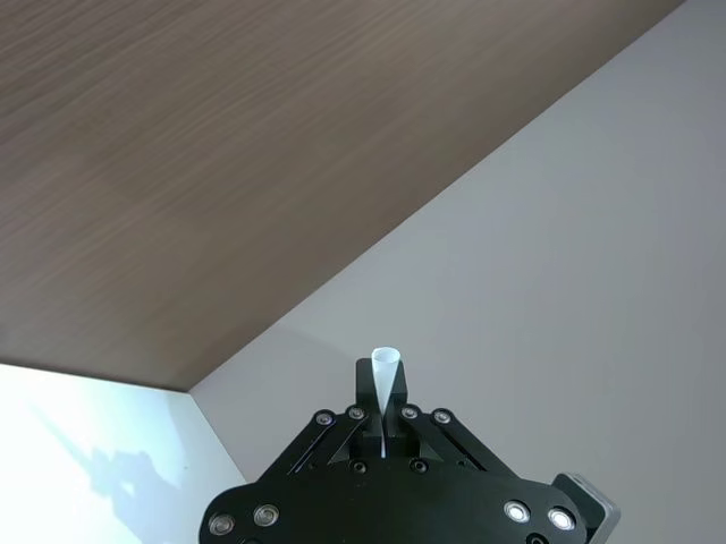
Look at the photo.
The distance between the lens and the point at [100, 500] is 39.9 centimetres.
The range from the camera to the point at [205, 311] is 58.1 centimetres.
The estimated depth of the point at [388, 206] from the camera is 65.8 centimetres.
